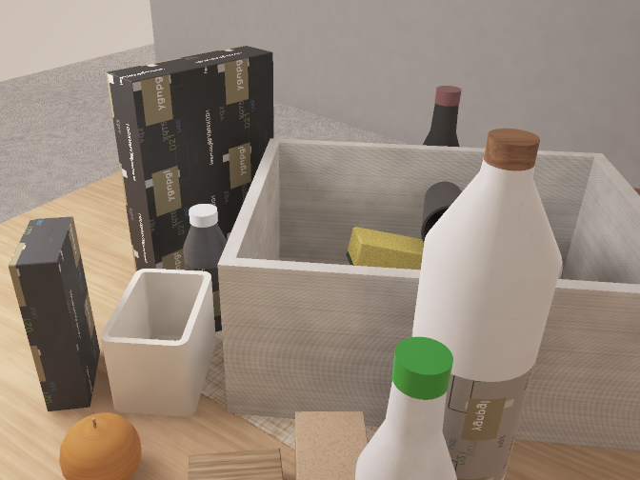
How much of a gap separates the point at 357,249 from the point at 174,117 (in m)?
0.251

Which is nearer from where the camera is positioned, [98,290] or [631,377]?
[631,377]

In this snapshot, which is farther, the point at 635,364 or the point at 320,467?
the point at 635,364

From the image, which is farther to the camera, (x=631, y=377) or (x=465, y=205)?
(x=631, y=377)

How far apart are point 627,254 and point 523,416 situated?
20.6cm

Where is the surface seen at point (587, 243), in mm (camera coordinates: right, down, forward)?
(316, 4, 731)

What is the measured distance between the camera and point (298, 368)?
1.791 feet

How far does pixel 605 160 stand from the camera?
28.22 inches

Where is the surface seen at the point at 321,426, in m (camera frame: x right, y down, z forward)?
(0.001, 0.151, 0.489)

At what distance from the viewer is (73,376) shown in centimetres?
56.0

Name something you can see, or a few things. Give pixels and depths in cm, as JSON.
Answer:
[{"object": "bin", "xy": [160, 363], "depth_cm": 54.2}, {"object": "box", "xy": [56, 311], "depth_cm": 52.1}, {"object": "bottle", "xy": [490, 301], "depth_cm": 37.7}]

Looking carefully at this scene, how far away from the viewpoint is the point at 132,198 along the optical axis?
0.696 m

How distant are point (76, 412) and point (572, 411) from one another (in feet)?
1.515

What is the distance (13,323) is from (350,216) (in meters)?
0.431

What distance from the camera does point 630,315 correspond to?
0.491 m

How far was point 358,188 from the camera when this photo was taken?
76.8cm

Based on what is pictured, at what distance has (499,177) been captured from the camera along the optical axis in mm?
368

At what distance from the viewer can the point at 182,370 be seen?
547mm
